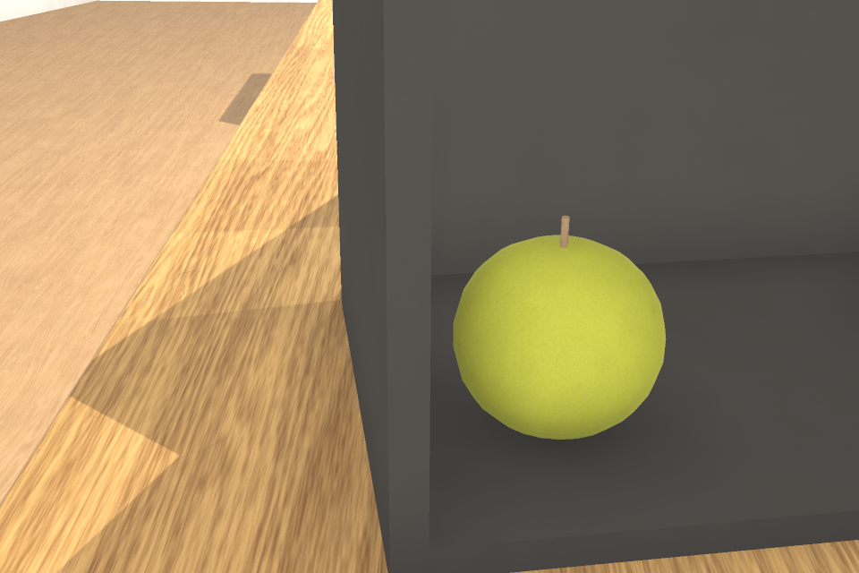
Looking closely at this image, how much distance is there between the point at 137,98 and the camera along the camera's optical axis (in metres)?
3.289

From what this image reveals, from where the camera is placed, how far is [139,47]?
3967mm

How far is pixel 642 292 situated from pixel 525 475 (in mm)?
69

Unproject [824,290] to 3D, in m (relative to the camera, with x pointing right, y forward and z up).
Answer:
(0.175, 0.468, -0.002)

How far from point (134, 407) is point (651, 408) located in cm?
19.0

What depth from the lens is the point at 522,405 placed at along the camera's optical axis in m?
0.331

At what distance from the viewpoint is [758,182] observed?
0.485 metres

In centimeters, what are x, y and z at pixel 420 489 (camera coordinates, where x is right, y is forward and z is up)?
(-0.3, 29.4, -5.6)

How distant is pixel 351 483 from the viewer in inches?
13.88

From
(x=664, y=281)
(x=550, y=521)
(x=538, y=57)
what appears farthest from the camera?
(x=664, y=281)

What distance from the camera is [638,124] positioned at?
1.524 feet

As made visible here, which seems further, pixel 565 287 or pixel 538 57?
pixel 538 57

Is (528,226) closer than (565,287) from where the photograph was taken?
No

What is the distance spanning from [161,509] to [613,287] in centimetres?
16.0

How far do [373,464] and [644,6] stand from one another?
0.229 m

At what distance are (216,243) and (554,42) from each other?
0.206m

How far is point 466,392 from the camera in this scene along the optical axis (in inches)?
15.15

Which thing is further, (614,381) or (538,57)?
(538,57)

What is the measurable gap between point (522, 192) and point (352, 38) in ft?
0.519

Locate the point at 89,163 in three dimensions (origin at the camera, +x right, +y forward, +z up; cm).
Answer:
(-86.9, 269.7, 31.4)

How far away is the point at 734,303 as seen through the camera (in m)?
0.455

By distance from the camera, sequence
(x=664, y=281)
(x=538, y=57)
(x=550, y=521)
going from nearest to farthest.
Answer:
(x=550, y=521) → (x=538, y=57) → (x=664, y=281)

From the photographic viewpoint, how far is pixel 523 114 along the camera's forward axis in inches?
17.90
